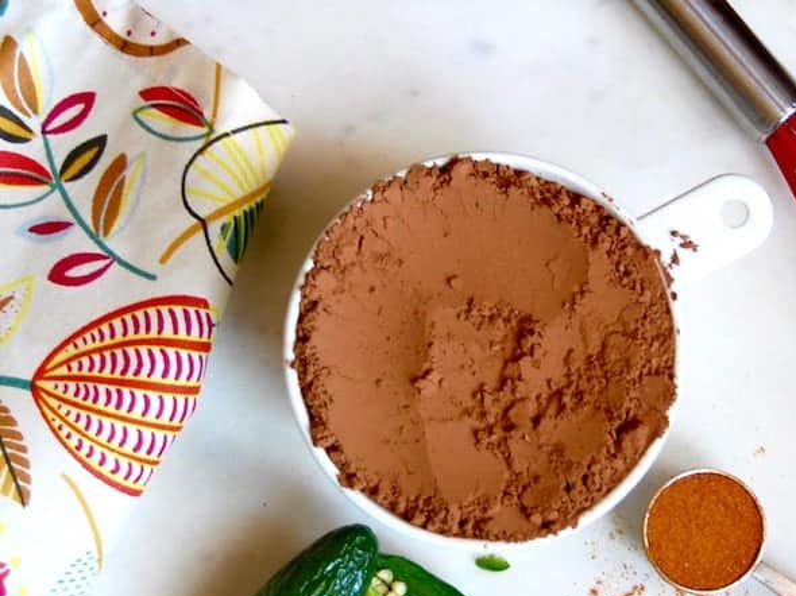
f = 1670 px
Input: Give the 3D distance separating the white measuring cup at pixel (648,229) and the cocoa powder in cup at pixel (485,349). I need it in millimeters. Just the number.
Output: 51
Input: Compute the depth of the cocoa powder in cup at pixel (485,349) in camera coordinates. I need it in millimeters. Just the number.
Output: 353
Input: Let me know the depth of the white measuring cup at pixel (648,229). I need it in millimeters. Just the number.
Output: 376
